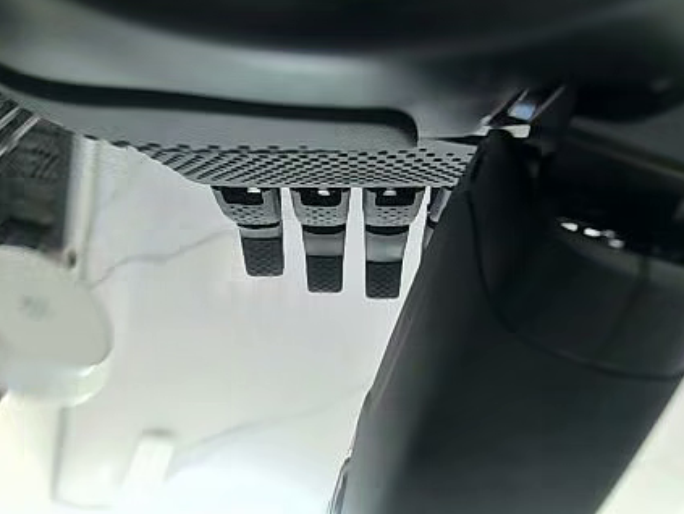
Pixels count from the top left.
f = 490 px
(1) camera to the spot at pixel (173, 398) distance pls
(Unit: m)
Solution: around 0.965 m
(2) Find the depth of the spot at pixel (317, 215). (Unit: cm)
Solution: around 17.0 cm
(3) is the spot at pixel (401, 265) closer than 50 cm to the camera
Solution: yep
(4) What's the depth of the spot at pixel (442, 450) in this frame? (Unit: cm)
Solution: around 7.0 cm
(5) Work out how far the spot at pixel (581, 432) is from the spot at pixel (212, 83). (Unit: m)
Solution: around 0.066 m
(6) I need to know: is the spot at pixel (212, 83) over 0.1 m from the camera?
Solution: nope
